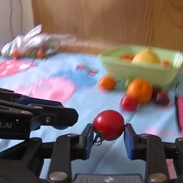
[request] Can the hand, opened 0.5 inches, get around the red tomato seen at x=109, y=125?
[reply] nope
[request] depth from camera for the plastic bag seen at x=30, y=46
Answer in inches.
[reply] approx. 22 inches
